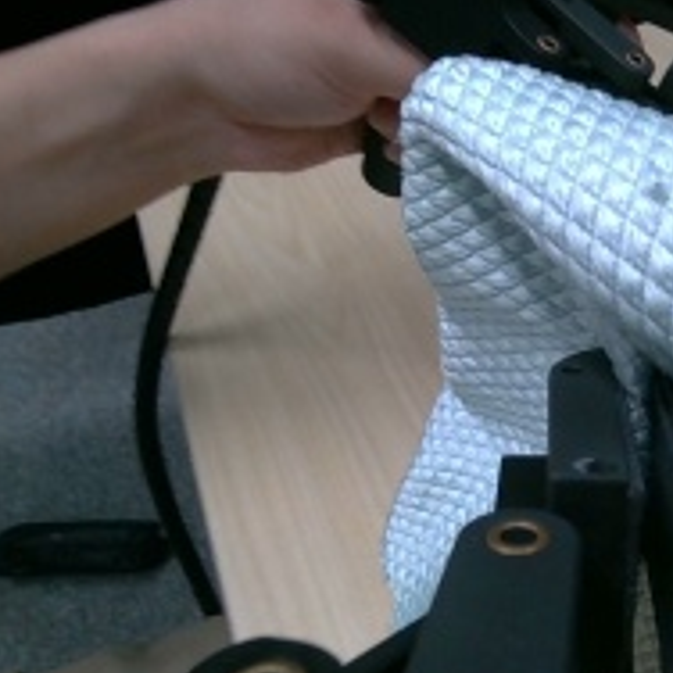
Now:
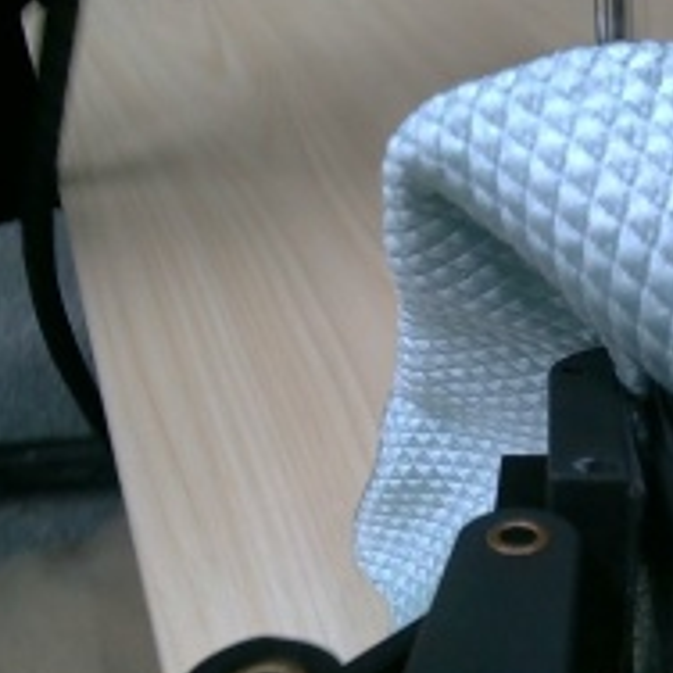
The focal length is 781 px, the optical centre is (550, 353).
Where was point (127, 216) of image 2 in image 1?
[225, 384]
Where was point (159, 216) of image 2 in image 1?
[252, 386]
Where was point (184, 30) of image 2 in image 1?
[268, 211]
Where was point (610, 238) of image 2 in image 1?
moved
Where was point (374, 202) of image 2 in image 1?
[425, 385]
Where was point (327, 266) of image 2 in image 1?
[388, 441]
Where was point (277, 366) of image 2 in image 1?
[349, 526]
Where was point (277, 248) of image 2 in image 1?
[348, 422]
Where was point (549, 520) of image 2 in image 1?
on the gripper
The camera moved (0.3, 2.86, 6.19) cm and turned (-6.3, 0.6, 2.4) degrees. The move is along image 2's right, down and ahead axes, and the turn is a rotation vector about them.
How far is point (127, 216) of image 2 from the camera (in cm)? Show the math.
In image 1: (225, 384)
Lens distortion: small
With the camera's turn undone = (225, 384) rotated by (6.3, -0.6, -2.4) degrees = (215, 312)
Parallax in y = 312 - 216 = 96 px
Pixels from centre = 312 - 353 = -41 px
Depth = (focal length * move down - pixels from centre * move ahead) / parallax = (781 * 2.86 - (-41) * 6.19) / 96 = (2233.66 - (-253.79)) / 96 = 2487.45 / 96 = 25.9 cm
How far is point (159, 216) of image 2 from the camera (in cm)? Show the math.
In image 1: (252, 386)
Lens distortion: small
With the camera's turn undone = (252, 386) rotated by (6.3, -0.6, -2.4) degrees = (242, 313)
Parallax in y = 313 - 216 = 97 px
Pixels from centre = 313 - 353 = -40 px
Depth = (focal length * move down - pixels from centre * move ahead) / parallax = (781 * 2.86 - (-40) * 6.19) / 97 = (2233.66 - (-247.6)) / 97 = 2481.26 / 97 = 25.6 cm
